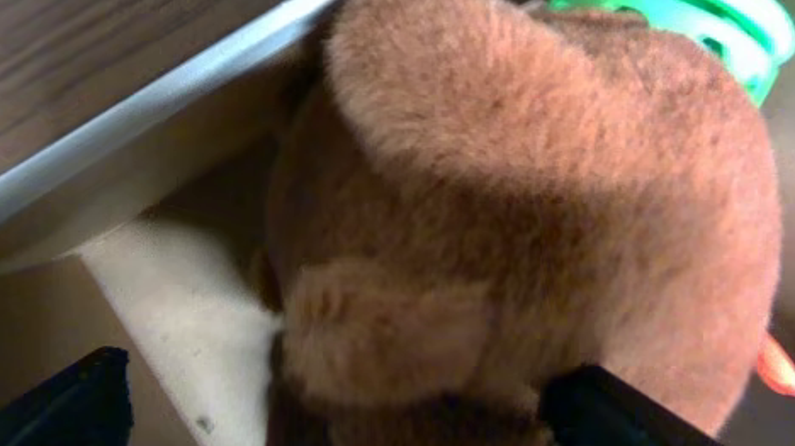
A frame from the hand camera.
wrist-cam TCP alignment to the brown plush toy (m; positive means left and up) ... [-0.029, +0.036]
